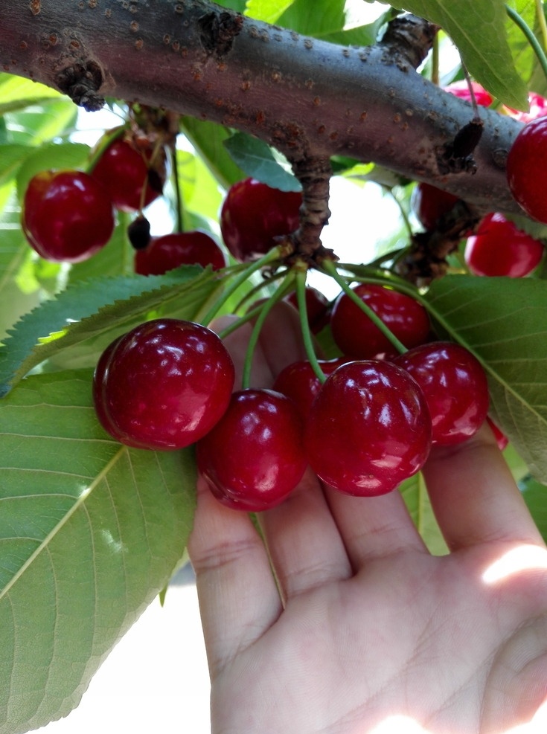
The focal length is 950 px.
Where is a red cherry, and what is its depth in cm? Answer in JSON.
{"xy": [163, 384], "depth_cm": 16.7}
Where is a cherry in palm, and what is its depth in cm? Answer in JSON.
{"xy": [368, 428], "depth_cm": 16.6}
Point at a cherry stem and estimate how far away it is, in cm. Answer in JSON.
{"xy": [259, 329], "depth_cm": 19.2}
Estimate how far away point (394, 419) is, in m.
0.165
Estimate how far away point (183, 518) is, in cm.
18.9
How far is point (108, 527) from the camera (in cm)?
18.1
